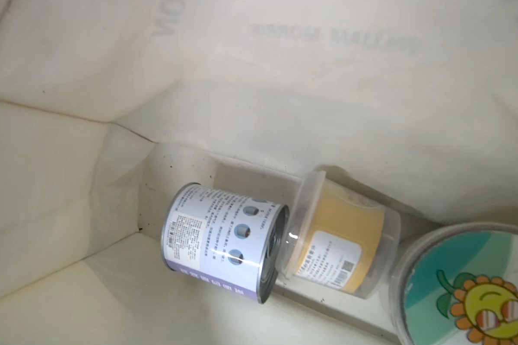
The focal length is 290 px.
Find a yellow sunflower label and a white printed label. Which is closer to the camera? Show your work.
Yellow sunflower label: pixel (502, 311), depth ≈ 14.3 cm
White printed label: pixel (332, 257), depth ≈ 18.2 cm
Comparison: 14.3 < 18.2
Answer: yellow sunflower label
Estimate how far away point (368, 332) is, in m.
0.23
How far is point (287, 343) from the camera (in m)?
0.23
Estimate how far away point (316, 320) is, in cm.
24.0
